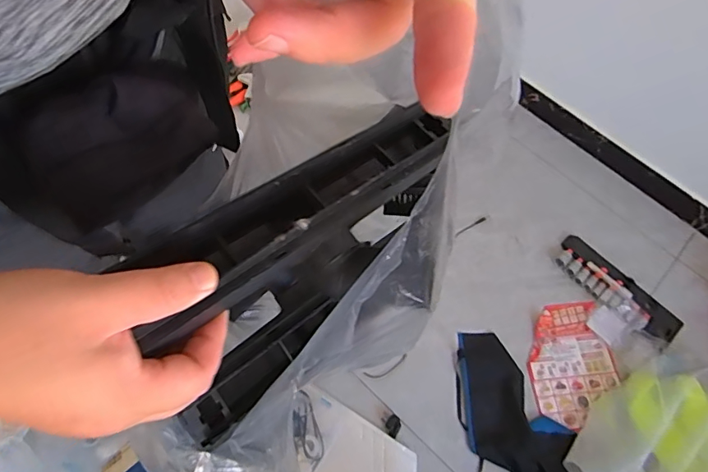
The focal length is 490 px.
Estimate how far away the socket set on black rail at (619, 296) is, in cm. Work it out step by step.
Edge pixels: (560, 247), (676, 337)
Actual size ≈ 35.7 cm
Size in the image = √((676 − 560)² + (337 − 247)²) = 147 px
Distance = focal length × actual size ÷ size in the image = 490 × 35.7 ÷ 147 = 119.0 cm
